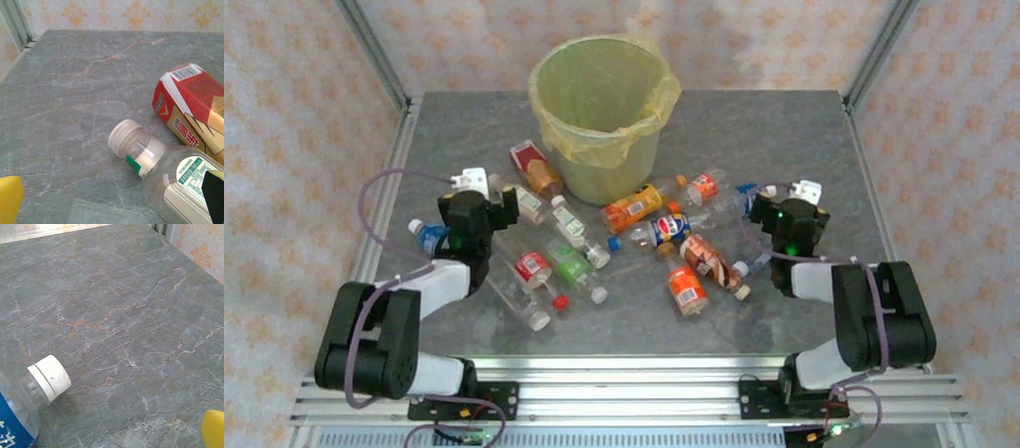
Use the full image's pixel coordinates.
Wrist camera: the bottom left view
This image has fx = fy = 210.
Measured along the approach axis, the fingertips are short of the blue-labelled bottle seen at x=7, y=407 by 0.8 inches.
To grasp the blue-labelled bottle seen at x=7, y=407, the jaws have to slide left.
